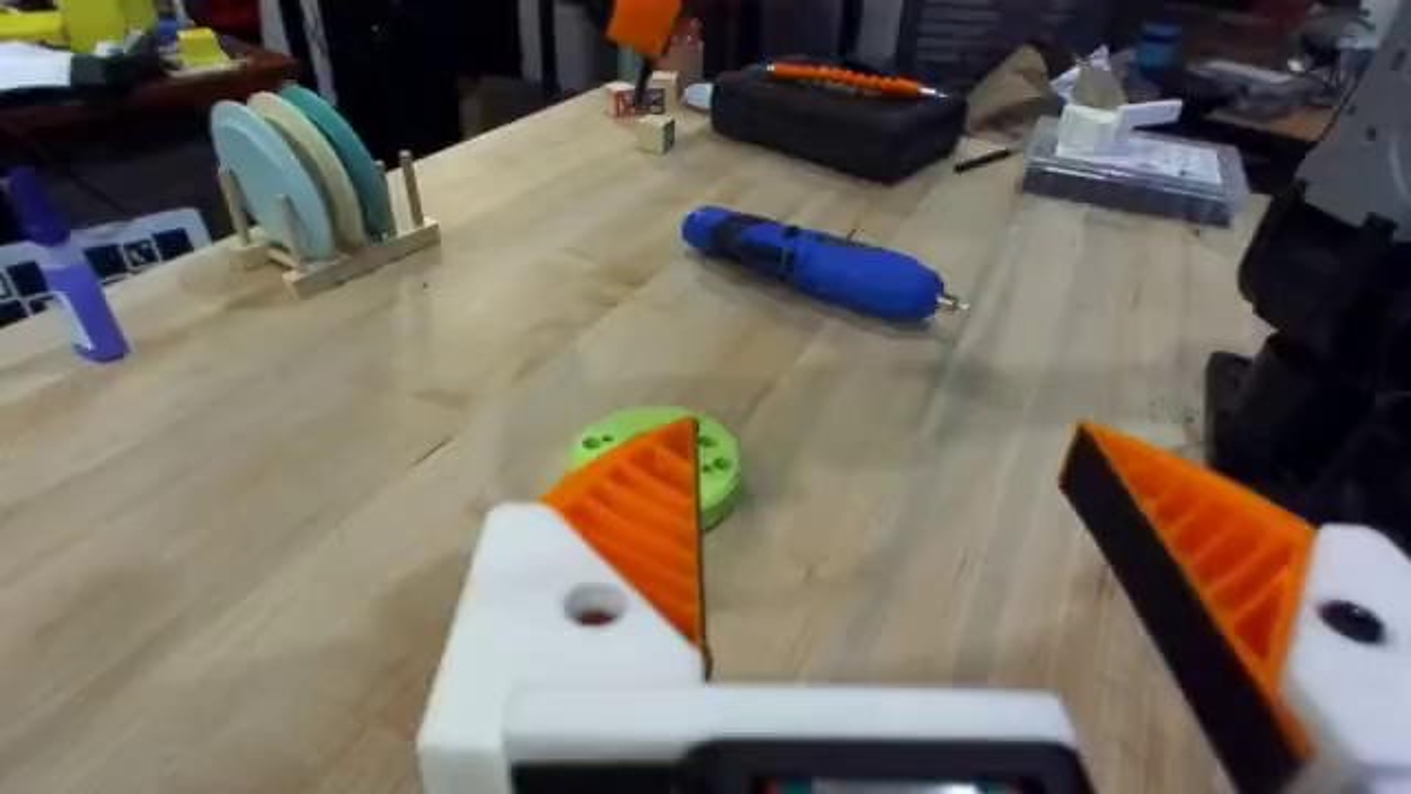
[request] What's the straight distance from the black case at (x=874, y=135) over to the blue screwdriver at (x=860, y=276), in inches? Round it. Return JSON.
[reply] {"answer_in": 11}
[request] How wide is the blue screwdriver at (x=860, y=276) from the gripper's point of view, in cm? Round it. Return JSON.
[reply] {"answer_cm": 4}
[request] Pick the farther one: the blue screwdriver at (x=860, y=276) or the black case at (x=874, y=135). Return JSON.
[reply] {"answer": "black case"}
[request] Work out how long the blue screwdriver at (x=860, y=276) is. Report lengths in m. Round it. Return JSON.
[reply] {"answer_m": 0.22}
